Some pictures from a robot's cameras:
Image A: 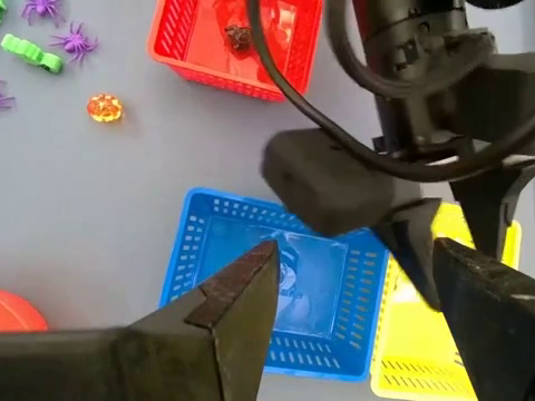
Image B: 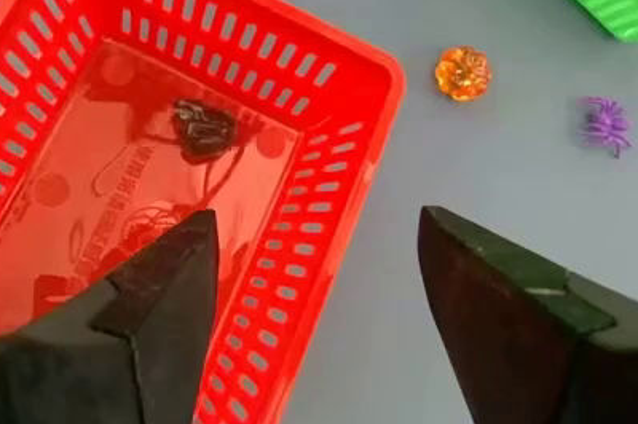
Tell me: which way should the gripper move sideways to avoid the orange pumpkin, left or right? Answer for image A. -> Right.
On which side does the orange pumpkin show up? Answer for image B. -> Right.
